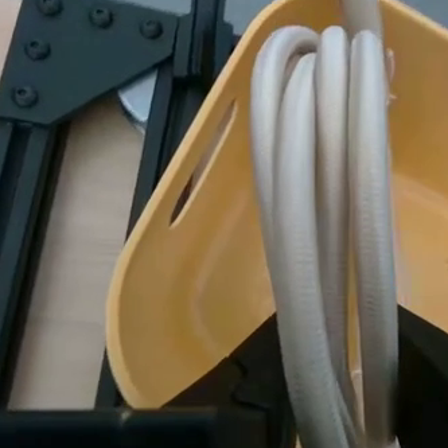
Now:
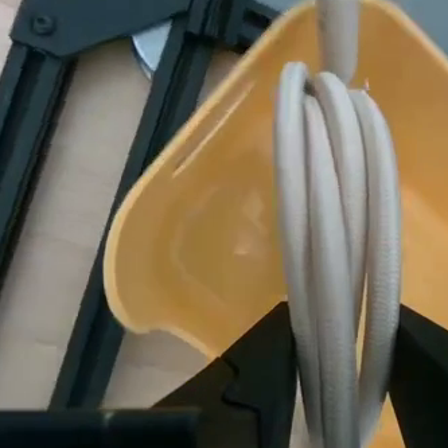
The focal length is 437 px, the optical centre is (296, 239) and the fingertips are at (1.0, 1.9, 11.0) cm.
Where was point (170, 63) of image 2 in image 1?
[161, 110]
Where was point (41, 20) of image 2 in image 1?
[21, 92]
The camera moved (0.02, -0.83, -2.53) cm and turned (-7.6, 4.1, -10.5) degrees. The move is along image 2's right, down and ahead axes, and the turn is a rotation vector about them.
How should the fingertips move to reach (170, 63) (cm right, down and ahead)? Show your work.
Same point in image 1: (161, 110)
Lens distortion: small
Corrected for the turn = (161, 110) rotated by (7.6, -4.1, 10.5) degrees = (151, 12)
Parallax in y = 12 - 63 = -51 px
Pixels from centre = 12 - 239 = -227 px
Depth = (focal length * move down - pixels from centre * move ahead) / parallax = (437 * (-0.83) - (-227) * (-2.53)) / (-51) = (-362.71 - 574.31) / (-51) = -937.02 / (-51) = 18.4 cm
Right of the camera = (x - centre x) * depth / focal length = (170 - 296) * 18.4 / 437 = -5.3 cm
Down from the camera = (y - centre y) * depth / focal length = (63 - 239) * 18.4 / 437 = -7.4 cm
Offset = (right, down, depth) - fingertips = (-5.3, -7.4, 18.4) - (1.0, 1.9, 11.0) = (-6.3, -9.3, 7.4) cm
Is that point where the fingertips would close? no
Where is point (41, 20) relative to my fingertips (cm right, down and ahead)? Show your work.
Same point in image 1: (21, 92)
Lens distortion: small
Corrected for the turn = (21, 92) rotated by (7.6, -4.1, 10.5) degrees = (-4, -43)
Parallax in y = -43 - 20 = -63 px
Pixels from centre = -43 - 239 = -282 px
Depth = (focal length * move down - pixels from centre * move ahead) / parallax = (437 * (-0.83) - (-282) * (-2.53)) / (-63) = (-362.71 - 713.46) / (-63) = -1076.17 / (-63) = 17.1 cm
Right of the camera ~ -10.2 cm
Down from the camera ~ -8.7 cm
Offset = (right, down, depth) - fingertips = (-10.2, -8.7, 17.1) - (1.0, 1.9, 11.0) = (-11.2, -10.6, 6.1) cm
Is that point where the fingertips would close? no
